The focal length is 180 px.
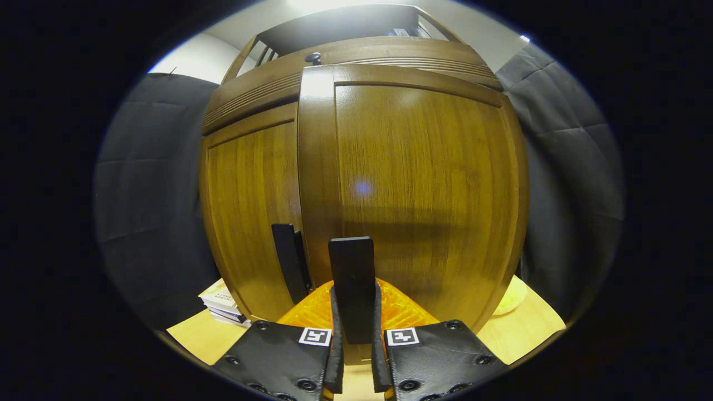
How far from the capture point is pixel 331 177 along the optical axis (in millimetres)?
180

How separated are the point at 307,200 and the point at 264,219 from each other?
0.103m

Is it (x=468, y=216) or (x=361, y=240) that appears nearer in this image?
(x=361, y=240)

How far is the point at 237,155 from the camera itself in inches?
8.80

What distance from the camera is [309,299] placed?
0.099 metres

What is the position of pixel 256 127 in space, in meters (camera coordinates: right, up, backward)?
(-0.151, 0.130, -0.211)

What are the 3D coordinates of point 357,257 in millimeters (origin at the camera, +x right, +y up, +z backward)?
(-1, -41, -116)

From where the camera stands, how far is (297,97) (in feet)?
0.641

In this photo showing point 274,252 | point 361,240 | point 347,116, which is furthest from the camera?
point 274,252

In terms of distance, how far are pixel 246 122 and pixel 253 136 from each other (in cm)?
3.5

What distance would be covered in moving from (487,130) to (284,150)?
0.889 ft

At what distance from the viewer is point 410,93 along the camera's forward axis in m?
0.169

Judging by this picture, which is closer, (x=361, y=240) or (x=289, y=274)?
(x=361, y=240)

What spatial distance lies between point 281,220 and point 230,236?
128mm

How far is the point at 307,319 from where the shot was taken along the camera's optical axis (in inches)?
2.99

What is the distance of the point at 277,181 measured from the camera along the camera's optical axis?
0.720ft

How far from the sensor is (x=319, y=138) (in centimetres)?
17.4

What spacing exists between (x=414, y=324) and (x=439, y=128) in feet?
0.692

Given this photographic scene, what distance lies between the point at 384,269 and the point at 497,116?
0.933 feet

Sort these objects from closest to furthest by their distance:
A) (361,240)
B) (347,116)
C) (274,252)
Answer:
1. (361,240)
2. (347,116)
3. (274,252)

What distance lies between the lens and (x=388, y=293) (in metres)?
0.107

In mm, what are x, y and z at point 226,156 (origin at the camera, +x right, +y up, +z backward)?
(-218, 90, -227)

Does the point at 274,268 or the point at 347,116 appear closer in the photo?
the point at 347,116
